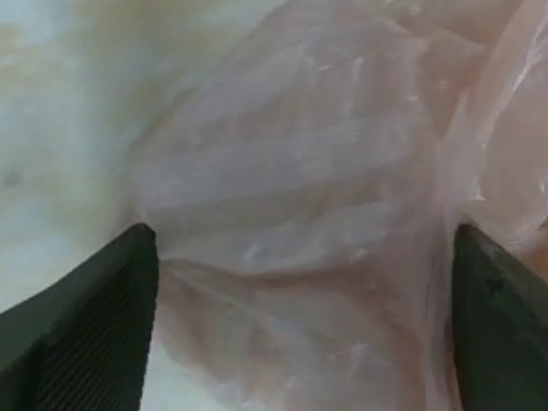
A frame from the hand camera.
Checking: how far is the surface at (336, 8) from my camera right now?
roughly 14.5 cm
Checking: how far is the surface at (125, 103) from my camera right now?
roughly 14.6 cm
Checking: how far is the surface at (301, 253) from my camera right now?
roughly 15.5 cm
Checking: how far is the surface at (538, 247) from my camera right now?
roughly 15.8 cm
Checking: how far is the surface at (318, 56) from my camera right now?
roughly 14.7 cm
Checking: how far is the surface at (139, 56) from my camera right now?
roughly 14.4 cm
